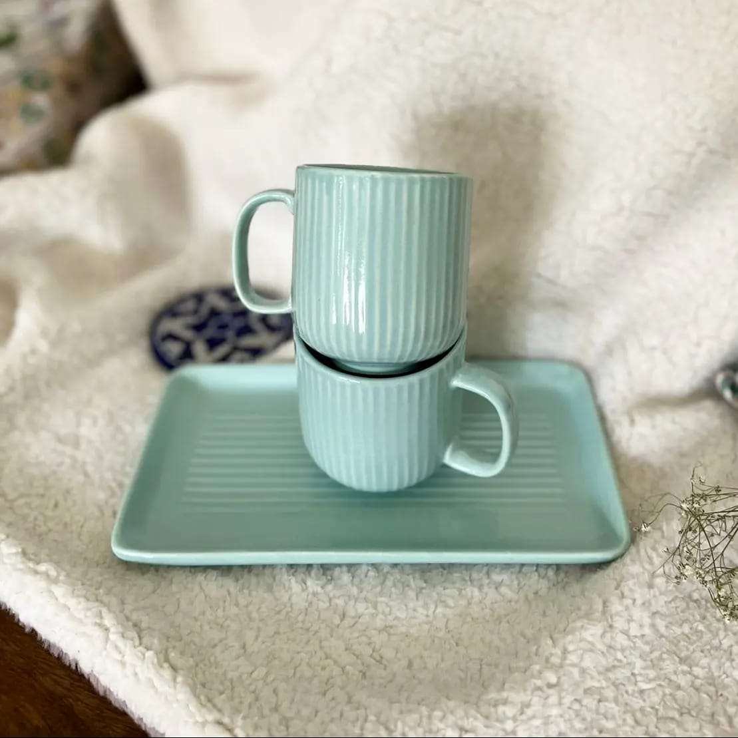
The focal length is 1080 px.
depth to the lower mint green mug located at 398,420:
50.3 cm
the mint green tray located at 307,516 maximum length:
24.1 cm
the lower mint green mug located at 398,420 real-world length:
10.1 cm
